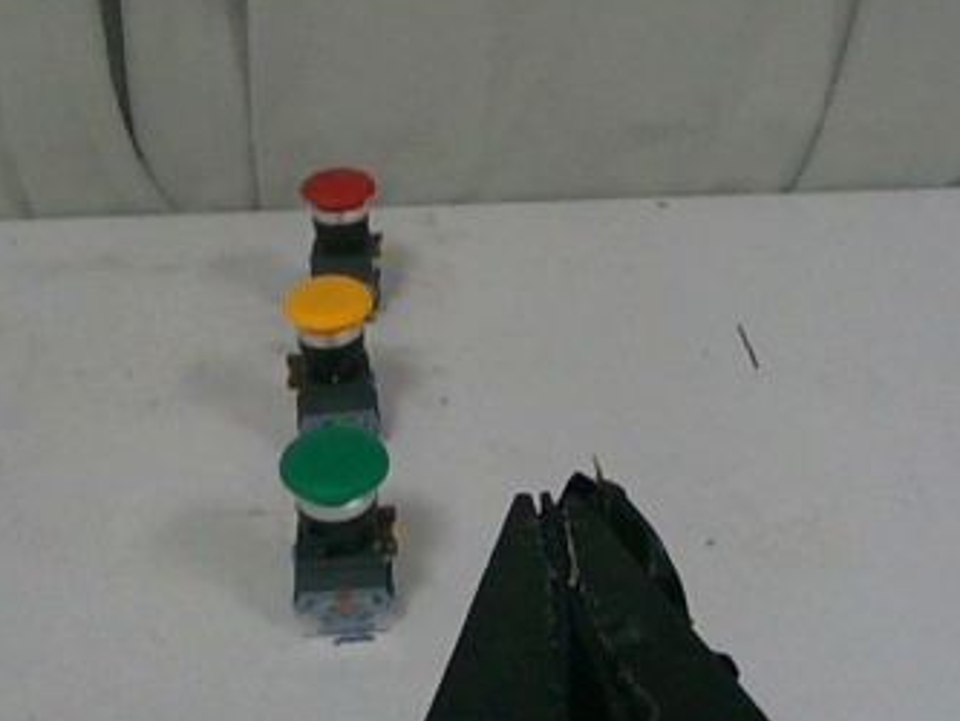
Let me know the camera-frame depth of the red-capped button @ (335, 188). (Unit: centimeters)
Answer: 58.2 centimeters or so.
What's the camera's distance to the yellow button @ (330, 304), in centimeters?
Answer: The depth is 48.5 centimeters.
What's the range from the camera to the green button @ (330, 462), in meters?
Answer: I'd estimate 0.395 meters.
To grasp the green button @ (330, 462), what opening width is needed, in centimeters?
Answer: My estimate is 3.7 centimeters.
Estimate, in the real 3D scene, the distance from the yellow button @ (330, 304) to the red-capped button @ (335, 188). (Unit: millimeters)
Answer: I'd say 111 millimeters.
